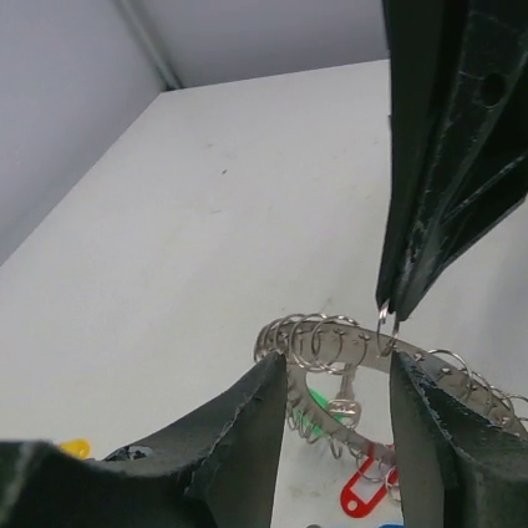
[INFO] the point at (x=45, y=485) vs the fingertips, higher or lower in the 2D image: lower
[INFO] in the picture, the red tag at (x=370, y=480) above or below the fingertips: below
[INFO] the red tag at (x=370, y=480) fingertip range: 17.3 cm
